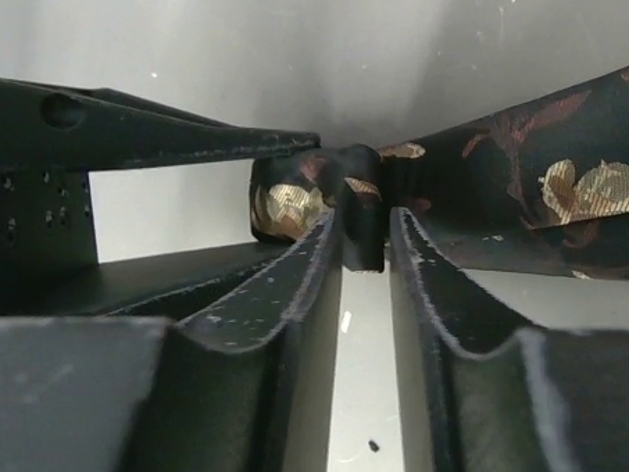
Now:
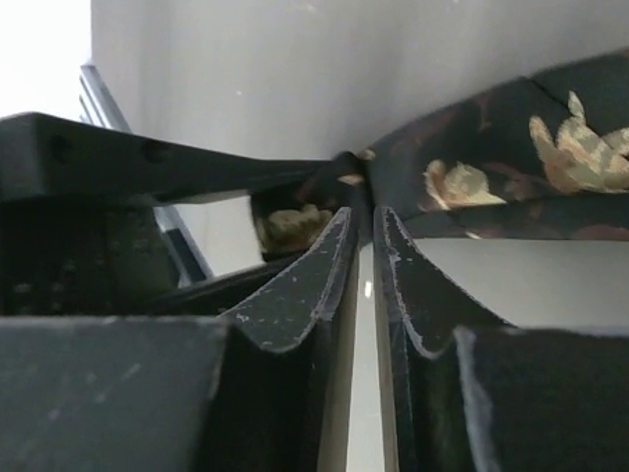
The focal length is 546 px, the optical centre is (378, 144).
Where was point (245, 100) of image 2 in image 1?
[167, 82]
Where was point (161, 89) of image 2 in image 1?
[22, 55]
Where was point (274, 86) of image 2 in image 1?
[218, 70]
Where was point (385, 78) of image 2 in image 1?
[403, 77]
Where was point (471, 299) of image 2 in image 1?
on the gripper
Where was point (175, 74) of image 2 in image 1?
[48, 38]
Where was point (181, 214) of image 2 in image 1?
hidden
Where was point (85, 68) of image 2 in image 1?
out of view
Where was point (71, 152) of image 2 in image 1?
moved
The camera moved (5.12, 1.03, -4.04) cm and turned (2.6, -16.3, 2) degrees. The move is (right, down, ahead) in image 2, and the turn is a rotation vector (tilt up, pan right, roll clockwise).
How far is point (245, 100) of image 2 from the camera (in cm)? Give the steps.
In image 1: (167, 82)
Lens distortion: small
With the camera's turn undone = (167, 82) rotated by (-2.6, 16.3, -2) degrees = (331, 115)
Parallax in x = 331 - 245 = 86 px
Pixels from centre = 331 - 378 = -47 px
Depth = (focal length * move right - pixels from centre * move ahead) / parallax = (546 * 5.12 - (-47) * (-4.04)) / 86 = (2795.52 - 189.88) / 86 = 2605.64 / 86 = 30.3 cm
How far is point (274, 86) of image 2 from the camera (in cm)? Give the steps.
In image 1: (218, 70)
Lens distortion: small
With the camera's turn undone = (218, 70) rotated by (-2.6, 16.3, -2) degrees = (376, 100)
Parallax in x = 376 - 274 = 102 px
Pixels from centre = 376 - 378 = -2 px
Depth = (focal length * move right - pixels from centre * move ahead) / parallax = (546 * 5.12 - (-2) * (-4.04)) / 102 = (2795.52 - 8.08) / 102 = 2787.44 / 102 = 27.3 cm
